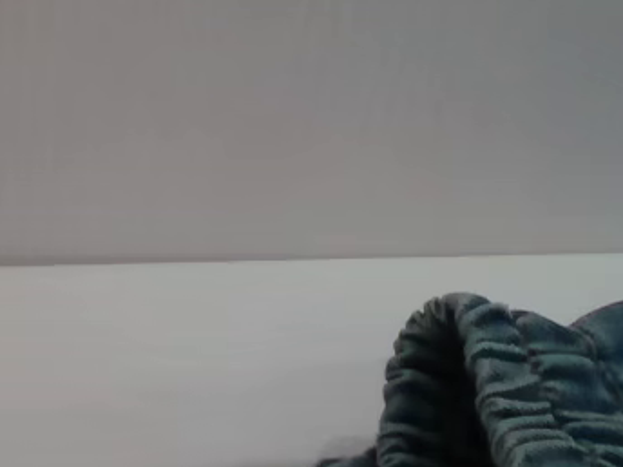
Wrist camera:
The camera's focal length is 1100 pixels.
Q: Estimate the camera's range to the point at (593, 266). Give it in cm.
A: 42.9 centimeters.
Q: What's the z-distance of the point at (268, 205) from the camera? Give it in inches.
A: About 14.6 inches.
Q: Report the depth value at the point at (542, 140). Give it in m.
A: 0.395 meters from the camera.
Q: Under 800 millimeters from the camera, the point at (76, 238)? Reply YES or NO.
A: YES
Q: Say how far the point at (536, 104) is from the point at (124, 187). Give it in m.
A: Somewhere around 0.146 meters.
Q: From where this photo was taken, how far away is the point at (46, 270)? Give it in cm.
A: The point at (46, 270) sits about 35.3 centimeters away.
